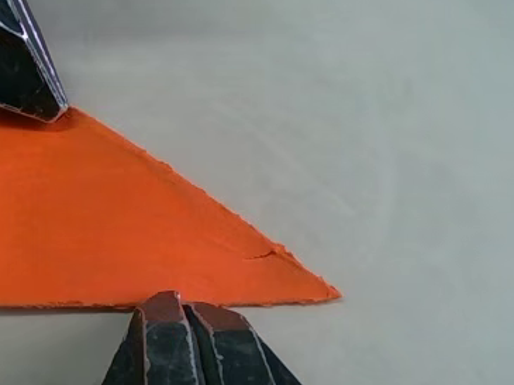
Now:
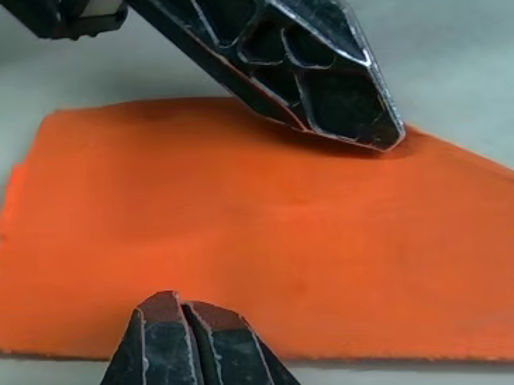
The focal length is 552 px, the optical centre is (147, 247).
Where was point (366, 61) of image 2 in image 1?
[23, 34]
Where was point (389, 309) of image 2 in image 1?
[38, 274]
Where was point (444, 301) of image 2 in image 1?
[86, 264]
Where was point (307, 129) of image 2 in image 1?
out of view
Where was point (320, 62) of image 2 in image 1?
out of view
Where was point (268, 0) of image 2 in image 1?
out of view
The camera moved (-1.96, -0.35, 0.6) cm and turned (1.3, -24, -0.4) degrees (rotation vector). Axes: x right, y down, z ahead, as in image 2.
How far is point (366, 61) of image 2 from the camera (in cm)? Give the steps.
In image 1: (23, 34)
Lens distortion: small
Corrected for the turn = (23, 34) rotated by (-1.3, 24, 0.4) degrees = (259, 49)
Parallax in x = 259 - 366 = -107 px
Pixels from centre = 259 - 147 = 112 px
Depth = (focal length · move right - pixels from centre · move ahead) / parallax = (552 · (-1.96) - 112 · 0.6) / (-107) = (-1081.92 - 67.2) / (-107) = -1149.12 / (-107) = 10.7 cm
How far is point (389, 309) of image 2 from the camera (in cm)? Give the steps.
In image 1: (38, 274)
Lens distortion: small
Corrected for the turn = (38, 274) rotated by (-1.3, 24, 0.4) degrees = (272, 287)
Parallax in x = 272 - 389 = -117 px
Pixels from centre = 272 - 147 = 125 px
Depth = (focal length · move right - pixels from centre · move ahead) / parallax = (552 · (-1.96) - 125 · 0.6) / (-117) = (-1081.92 - 75) / (-117) = -1156.92 / (-117) = 9.9 cm
